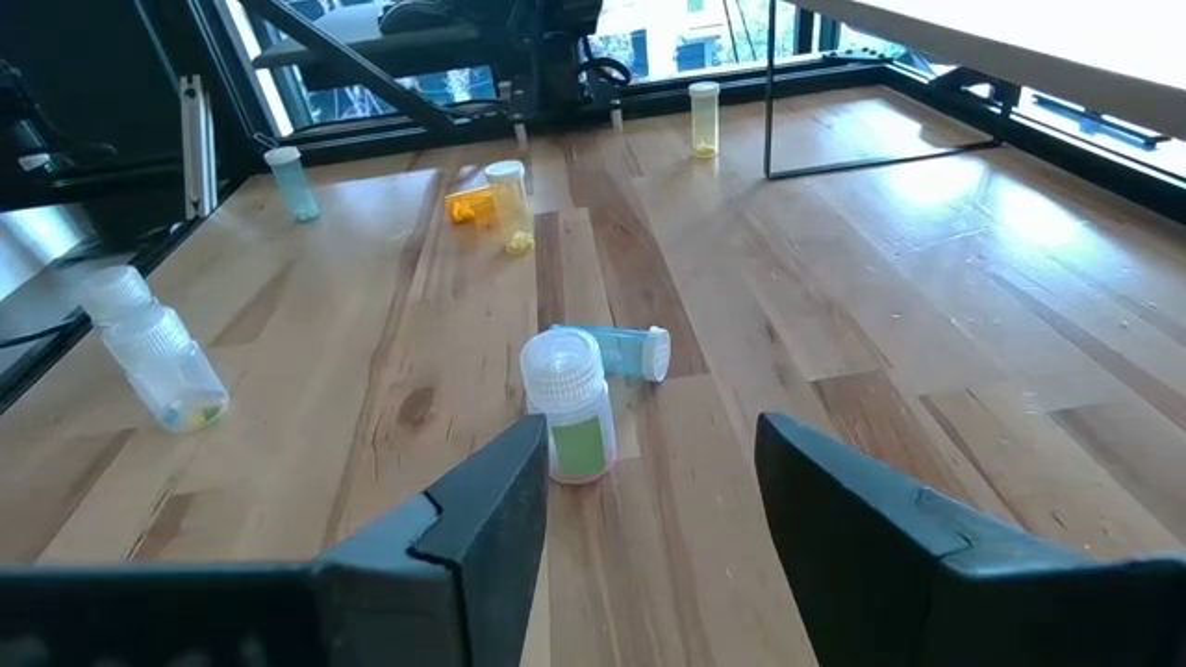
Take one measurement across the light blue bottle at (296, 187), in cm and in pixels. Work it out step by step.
Actual size ≈ 6.8 cm
Opposite edges: (279, 148), (311, 219)
Size in pixels = √((311 - 279)² + (219 - 148)²) = 78 px
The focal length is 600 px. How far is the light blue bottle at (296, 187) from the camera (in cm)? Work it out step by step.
Distance = focal length × actual size / size in pixels = 600 × 6.8 / 78 = 52.3 cm
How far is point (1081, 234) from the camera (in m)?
0.377
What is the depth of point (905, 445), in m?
0.255
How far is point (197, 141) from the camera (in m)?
0.590
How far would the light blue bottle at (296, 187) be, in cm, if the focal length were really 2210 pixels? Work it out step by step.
Distance = focal length × actual size / size in pixels = 2210 × 6.8 / 78 = 192.7 cm
